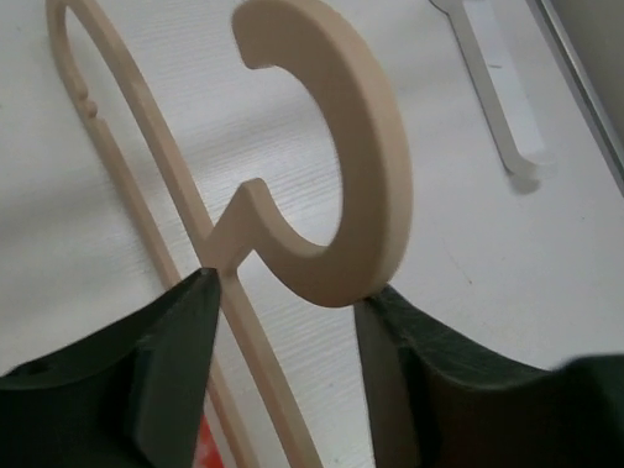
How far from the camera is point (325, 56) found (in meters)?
0.101

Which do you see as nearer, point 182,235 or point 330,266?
point 330,266

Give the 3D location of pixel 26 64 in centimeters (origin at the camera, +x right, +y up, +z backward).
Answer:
(-18.6, 11.0, -30.6)

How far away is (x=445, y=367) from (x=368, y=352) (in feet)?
0.148

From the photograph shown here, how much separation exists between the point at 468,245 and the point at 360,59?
0.299 meters

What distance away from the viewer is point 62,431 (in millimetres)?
55

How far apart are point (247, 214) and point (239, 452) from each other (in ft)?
0.614

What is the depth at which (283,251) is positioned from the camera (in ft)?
0.479

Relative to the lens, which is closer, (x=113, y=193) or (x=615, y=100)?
(x=113, y=193)

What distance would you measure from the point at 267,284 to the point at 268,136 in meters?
0.105

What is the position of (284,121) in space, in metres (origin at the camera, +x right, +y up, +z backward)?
(-0.020, 0.081, -0.348)

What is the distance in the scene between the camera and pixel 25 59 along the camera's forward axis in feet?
1.005

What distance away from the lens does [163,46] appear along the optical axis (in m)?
0.334

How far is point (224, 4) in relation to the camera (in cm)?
35.3

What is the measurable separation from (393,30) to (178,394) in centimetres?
36.3

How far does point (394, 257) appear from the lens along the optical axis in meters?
0.110

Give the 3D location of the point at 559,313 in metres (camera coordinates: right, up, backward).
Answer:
(0.194, -0.062, -0.383)

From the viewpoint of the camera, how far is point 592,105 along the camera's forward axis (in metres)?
0.455

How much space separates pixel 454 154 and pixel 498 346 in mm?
150

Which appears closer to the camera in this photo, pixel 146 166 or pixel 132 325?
pixel 132 325

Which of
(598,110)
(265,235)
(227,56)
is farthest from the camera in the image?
(598,110)

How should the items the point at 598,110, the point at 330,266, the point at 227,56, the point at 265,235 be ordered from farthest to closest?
the point at 598,110
the point at 227,56
the point at 265,235
the point at 330,266

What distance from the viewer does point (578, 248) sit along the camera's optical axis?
0.400 meters
